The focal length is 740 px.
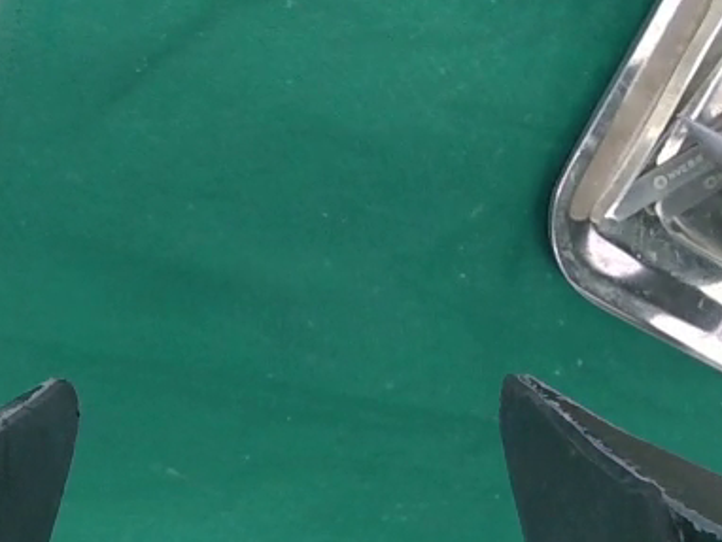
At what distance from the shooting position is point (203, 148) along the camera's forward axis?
0.224 m

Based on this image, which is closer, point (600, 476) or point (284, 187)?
point (600, 476)

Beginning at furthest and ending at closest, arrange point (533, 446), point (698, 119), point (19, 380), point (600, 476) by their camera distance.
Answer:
point (698, 119), point (19, 380), point (533, 446), point (600, 476)

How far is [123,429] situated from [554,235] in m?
0.159

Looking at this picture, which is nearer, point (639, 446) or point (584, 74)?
point (639, 446)

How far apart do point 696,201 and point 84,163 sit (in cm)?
20.8

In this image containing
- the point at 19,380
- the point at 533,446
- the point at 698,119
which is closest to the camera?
the point at 533,446

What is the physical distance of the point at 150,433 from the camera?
24.1 cm

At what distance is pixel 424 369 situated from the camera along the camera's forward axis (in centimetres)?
25.7

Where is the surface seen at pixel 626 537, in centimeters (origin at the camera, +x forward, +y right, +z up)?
(9.0, 3.2, -3.2)

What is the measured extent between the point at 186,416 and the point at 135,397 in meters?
0.018

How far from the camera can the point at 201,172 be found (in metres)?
0.225

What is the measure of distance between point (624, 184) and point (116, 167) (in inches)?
6.66

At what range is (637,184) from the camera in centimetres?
25.9

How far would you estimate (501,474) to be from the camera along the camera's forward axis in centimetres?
27.5

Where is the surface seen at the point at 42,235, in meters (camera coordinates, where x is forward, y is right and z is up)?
(0.219, -0.097, 0.011)

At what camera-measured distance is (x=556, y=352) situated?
0.878 ft

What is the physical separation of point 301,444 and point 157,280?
76mm

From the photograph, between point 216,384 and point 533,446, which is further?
point 216,384

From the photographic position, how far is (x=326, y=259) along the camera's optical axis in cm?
24.0

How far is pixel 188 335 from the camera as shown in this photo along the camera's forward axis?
0.236 m

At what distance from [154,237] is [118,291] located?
0.021 m

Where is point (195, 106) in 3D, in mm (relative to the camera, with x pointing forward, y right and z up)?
(220, -50, 50)
